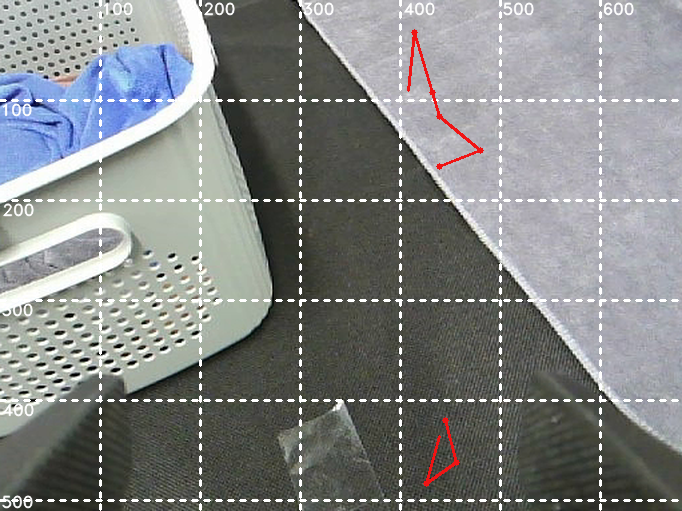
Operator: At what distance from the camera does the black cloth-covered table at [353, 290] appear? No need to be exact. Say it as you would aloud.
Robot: forty-five centimetres
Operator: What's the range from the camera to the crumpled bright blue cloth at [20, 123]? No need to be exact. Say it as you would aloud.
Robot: fifty centimetres
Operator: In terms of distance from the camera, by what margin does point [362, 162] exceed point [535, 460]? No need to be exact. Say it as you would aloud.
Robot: forty-two centimetres
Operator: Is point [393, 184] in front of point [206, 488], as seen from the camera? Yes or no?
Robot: no
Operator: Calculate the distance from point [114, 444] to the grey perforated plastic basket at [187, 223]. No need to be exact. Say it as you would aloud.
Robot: twenty-four centimetres
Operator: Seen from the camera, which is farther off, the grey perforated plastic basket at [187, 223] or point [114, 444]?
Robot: the grey perforated plastic basket at [187, 223]
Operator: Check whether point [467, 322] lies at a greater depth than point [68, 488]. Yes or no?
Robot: yes
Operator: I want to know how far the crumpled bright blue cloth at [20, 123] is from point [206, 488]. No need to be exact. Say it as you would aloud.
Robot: thirty-one centimetres
